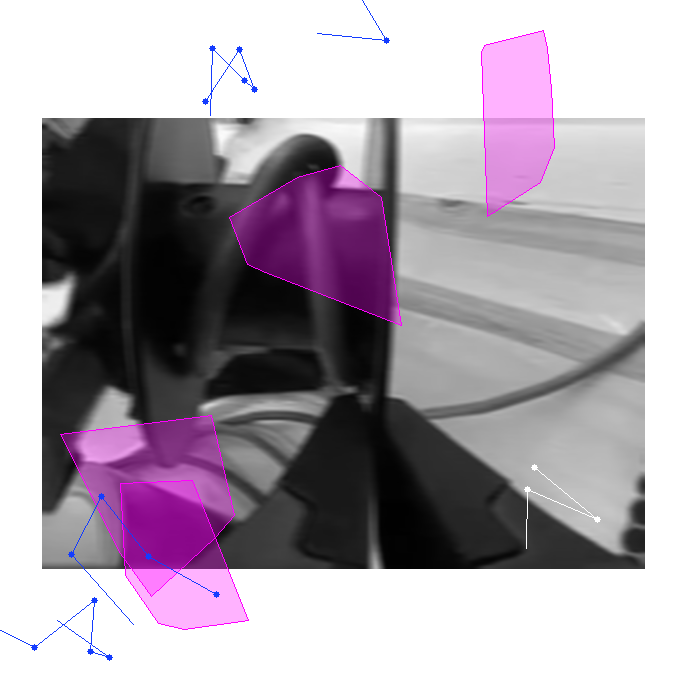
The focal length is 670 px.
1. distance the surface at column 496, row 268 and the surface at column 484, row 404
63 mm
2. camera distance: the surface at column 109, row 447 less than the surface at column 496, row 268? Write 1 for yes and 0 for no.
0
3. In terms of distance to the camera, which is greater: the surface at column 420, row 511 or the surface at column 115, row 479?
The surface at column 115, row 479
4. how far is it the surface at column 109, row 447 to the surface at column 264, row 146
235 mm
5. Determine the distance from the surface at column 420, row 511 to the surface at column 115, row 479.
218 mm
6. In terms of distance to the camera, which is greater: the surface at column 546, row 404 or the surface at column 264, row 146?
The surface at column 264, row 146
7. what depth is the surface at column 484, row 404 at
255 mm
